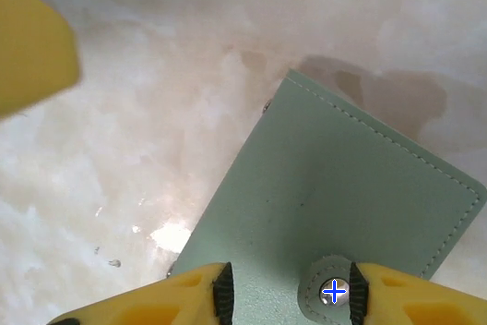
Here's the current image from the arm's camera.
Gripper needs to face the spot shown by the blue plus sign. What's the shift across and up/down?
0.5 in right, 0.6 in down

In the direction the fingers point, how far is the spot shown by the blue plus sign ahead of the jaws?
0.4 in

